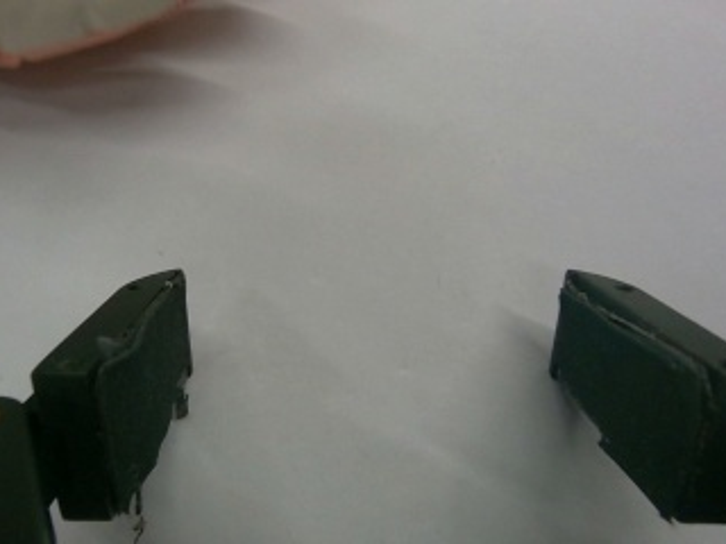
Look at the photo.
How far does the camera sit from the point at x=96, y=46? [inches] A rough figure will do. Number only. 6
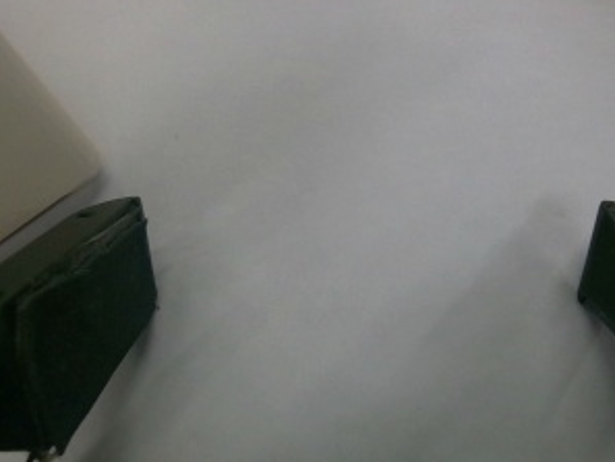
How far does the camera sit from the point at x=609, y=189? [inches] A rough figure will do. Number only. 4
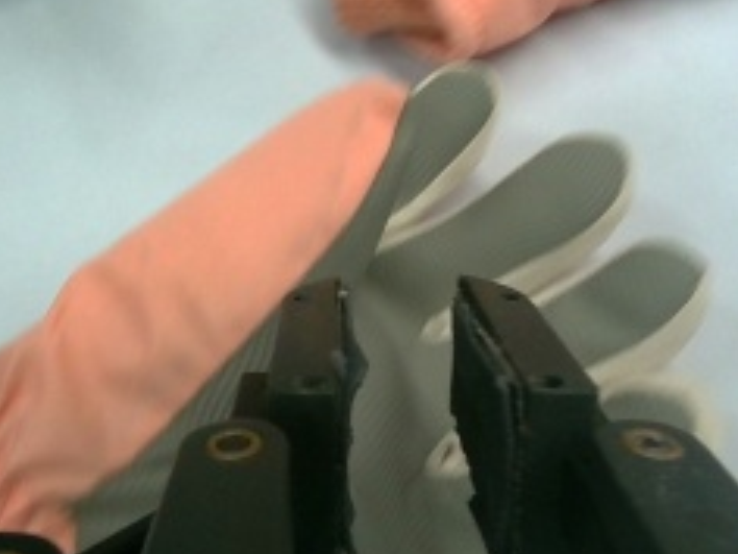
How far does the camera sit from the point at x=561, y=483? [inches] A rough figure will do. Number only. 3
